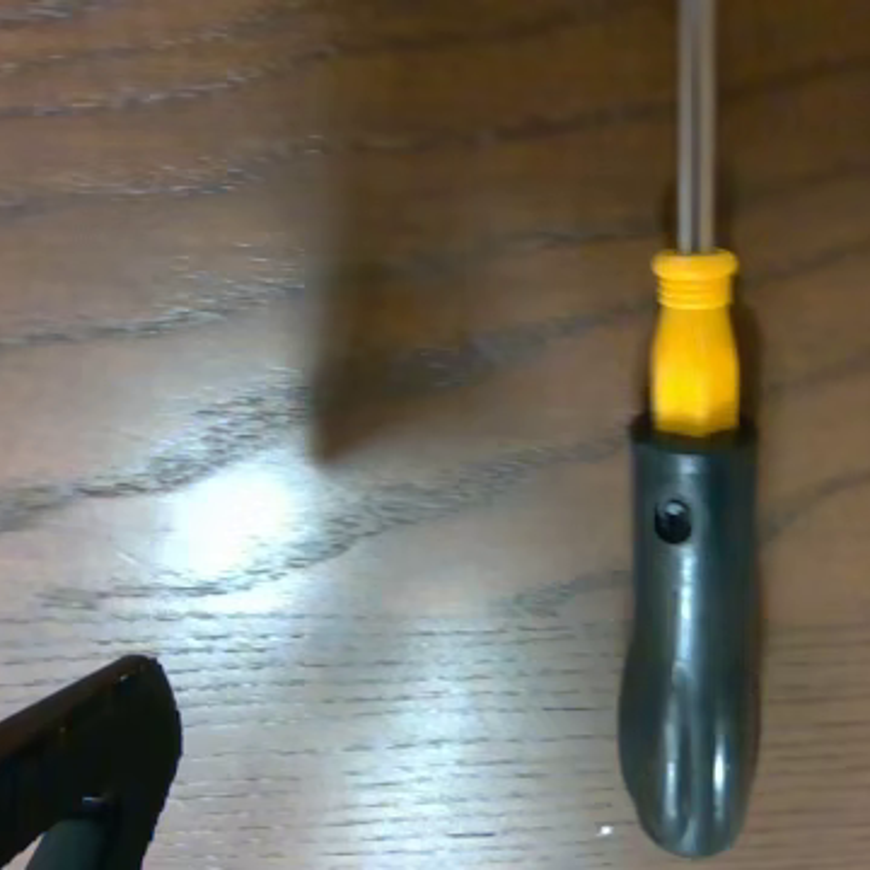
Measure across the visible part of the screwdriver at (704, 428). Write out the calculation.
Real size: about 1.5 cm
Edge pixels: (636, 427), (750, 429)
Size in pixels = sqrt((750 - 636)^2 + (429 - 427)^2) = 114 px
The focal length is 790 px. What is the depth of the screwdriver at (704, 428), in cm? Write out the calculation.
Distance = focal length * real size / size in pixels = 790 * 1.5 / 114 = 10.4 cm
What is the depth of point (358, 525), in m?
0.126
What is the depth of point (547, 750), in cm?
14.4
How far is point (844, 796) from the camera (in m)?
0.149
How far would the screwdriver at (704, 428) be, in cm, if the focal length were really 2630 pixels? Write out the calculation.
Distance = focal length * real size / size in pixels = 2630 * 1.5 / 114 = 34.6 cm
